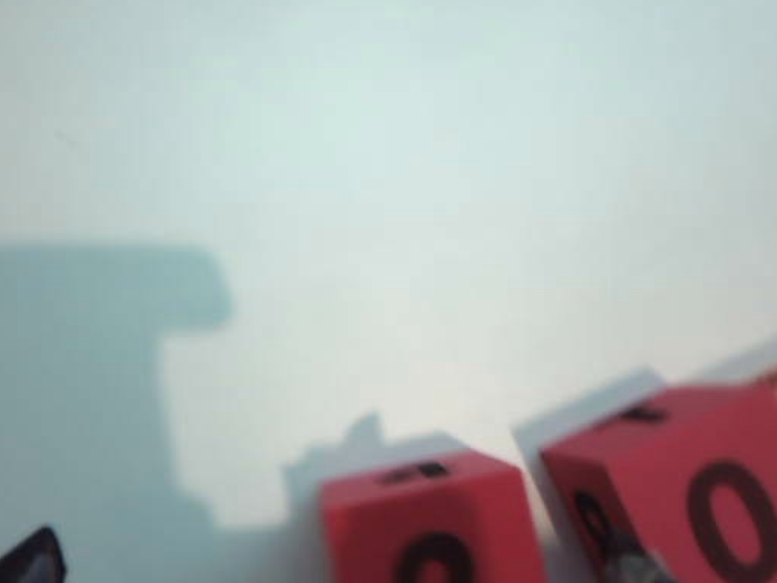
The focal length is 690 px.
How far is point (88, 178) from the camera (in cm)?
20.9
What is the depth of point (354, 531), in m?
0.16
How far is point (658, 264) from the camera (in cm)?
23.0
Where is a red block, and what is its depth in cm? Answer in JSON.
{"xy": [431, 537], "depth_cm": 16.3}
